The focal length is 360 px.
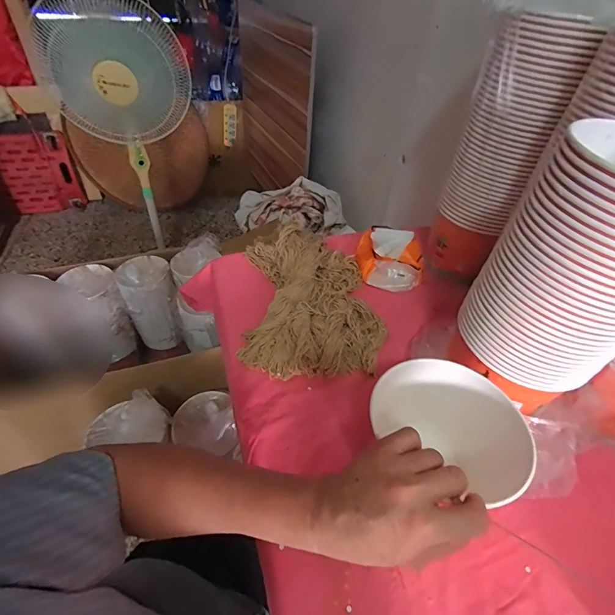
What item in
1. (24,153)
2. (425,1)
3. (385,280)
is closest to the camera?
(385,280)

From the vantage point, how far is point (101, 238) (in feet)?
6.777

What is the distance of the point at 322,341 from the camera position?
0.565m

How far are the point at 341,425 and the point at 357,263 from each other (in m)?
0.355

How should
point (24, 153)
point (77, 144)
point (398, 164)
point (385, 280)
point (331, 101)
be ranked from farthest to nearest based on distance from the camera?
point (77, 144), point (24, 153), point (331, 101), point (398, 164), point (385, 280)

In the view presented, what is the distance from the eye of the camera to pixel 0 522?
25.1 centimetres

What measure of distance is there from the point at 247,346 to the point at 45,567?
361 mm

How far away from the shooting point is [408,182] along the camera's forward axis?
1.134 meters

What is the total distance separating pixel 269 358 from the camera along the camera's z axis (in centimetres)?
57.1

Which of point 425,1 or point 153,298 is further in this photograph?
point 153,298

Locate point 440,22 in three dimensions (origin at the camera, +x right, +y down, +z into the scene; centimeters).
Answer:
(31.4, -67.4, 85.3)

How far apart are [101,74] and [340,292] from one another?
101.4cm

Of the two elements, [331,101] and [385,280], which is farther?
[331,101]

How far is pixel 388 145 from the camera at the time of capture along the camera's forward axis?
3.745ft

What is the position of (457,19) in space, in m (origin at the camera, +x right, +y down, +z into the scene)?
(0.345, -0.661, 0.830)

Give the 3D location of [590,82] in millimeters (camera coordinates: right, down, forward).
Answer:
(328, -261, 418)

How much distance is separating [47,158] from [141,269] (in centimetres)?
143.9

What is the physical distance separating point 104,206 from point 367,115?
6.060ft

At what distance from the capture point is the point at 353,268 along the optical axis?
747mm

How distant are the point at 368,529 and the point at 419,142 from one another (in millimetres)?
1053

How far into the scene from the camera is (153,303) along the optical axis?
119.0cm

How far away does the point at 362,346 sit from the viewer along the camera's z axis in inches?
23.31
